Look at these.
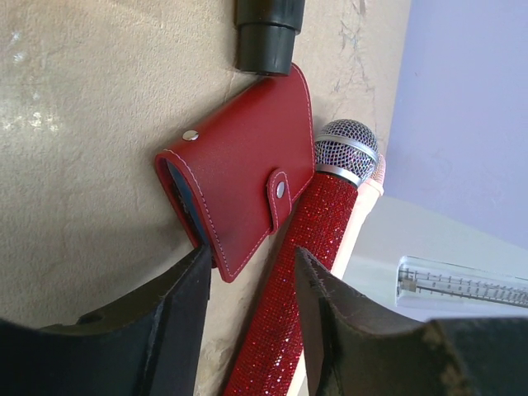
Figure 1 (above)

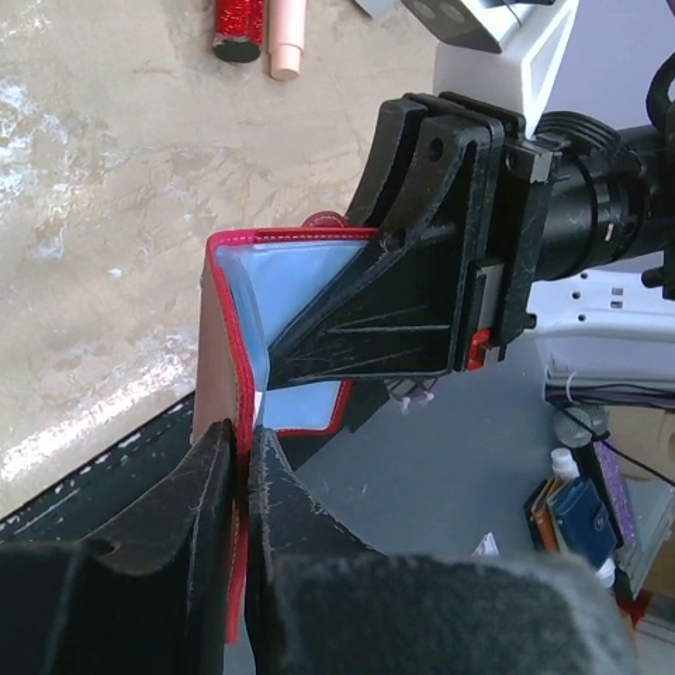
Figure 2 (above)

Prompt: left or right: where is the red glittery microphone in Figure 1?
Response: Right

